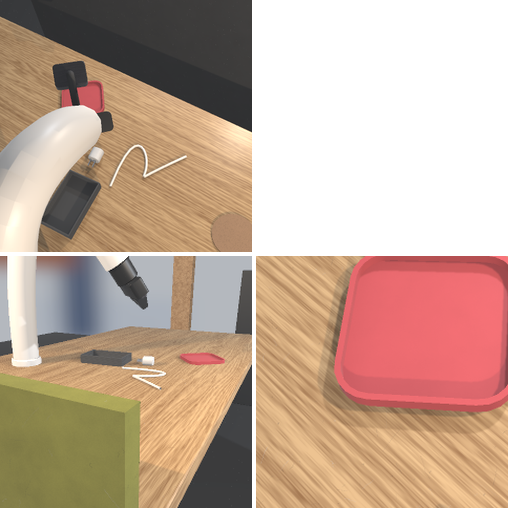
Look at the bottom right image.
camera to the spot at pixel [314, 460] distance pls 372 millimeters
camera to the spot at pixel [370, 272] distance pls 431 millimeters
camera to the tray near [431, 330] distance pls 401 millimeters
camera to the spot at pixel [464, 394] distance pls 375 millimeters
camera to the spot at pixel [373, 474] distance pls 362 millimeters
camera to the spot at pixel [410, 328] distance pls 404 millimeters
